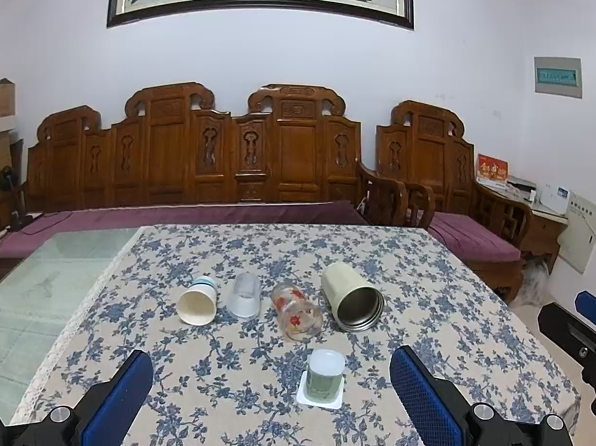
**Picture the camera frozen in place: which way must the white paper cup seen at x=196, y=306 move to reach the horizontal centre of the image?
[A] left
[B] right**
B

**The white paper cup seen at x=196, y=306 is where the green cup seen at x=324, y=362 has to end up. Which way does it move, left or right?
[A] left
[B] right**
A

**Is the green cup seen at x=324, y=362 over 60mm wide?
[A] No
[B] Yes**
A

